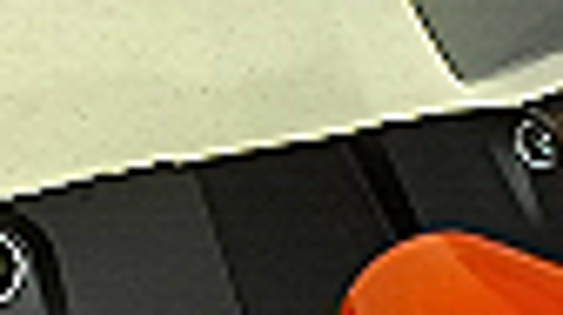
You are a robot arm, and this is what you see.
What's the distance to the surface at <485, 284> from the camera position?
5.2 in
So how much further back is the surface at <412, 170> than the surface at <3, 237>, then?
6.3 in
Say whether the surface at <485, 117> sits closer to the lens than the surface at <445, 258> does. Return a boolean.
false
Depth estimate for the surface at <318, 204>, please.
23.1 in
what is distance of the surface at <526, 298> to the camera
4.8 in
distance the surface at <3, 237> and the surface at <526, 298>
15.8 in
